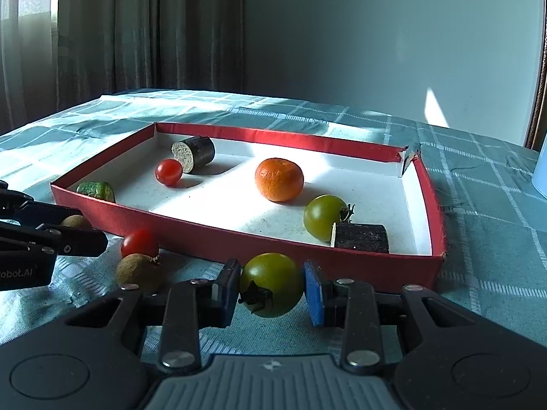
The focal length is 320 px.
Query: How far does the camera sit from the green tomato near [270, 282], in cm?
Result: 13 cm.
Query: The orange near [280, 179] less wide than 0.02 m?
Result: No.
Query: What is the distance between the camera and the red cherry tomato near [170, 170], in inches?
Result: 11 in.
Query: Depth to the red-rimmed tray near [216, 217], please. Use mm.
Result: 259 mm.
